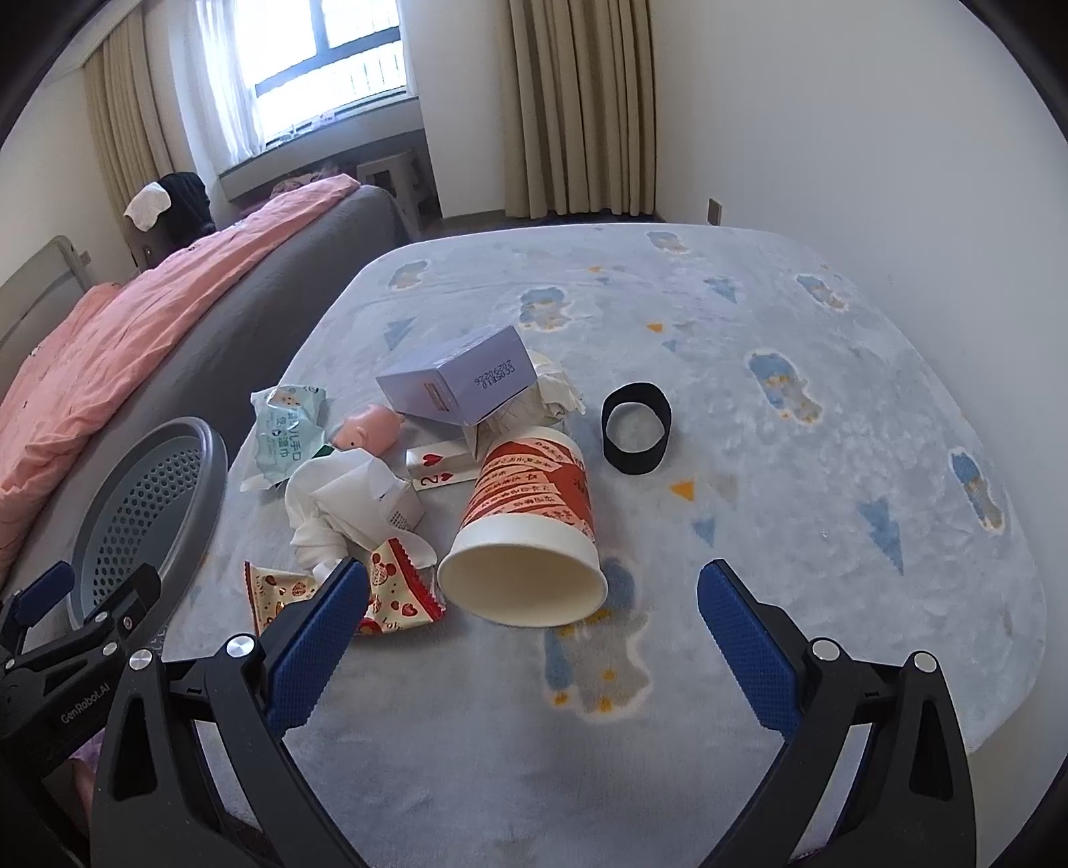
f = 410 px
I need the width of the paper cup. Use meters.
About 0.058 metres
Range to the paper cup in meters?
About 0.169 metres
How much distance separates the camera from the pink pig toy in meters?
About 0.253 metres
